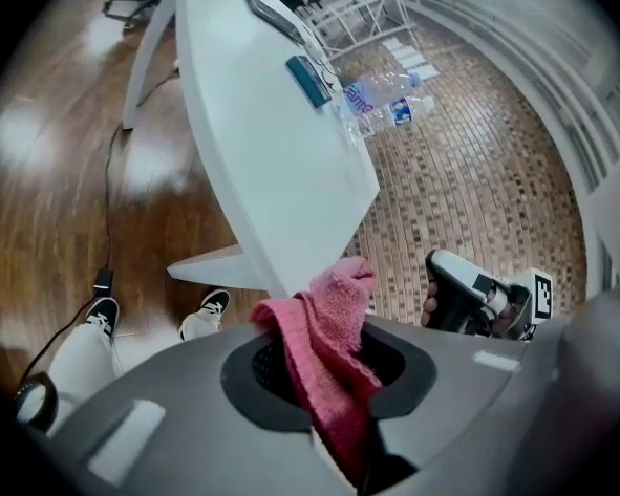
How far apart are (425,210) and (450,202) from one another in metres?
0.20

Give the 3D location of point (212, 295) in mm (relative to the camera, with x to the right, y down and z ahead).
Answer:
(-481, 237, 716)

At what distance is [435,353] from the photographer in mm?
48

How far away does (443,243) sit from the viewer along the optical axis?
36.49 inches

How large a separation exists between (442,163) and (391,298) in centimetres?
115.7

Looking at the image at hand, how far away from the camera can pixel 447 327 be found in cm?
14.6

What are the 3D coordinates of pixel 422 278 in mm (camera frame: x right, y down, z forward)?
(831, 241, 1021)

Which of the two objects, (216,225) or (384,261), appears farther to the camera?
(384,261)

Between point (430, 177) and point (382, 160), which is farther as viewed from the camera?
point (382, 160)

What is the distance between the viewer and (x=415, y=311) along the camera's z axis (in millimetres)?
1041

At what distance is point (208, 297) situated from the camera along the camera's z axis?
70.0 cm

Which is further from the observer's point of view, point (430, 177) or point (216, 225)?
point (430, 177)

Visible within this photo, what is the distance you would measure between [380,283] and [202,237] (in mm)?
1263

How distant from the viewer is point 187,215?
660mm

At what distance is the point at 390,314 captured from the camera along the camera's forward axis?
1161 millimetres

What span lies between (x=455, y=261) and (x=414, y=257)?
3.684 feet

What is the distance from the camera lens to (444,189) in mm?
903
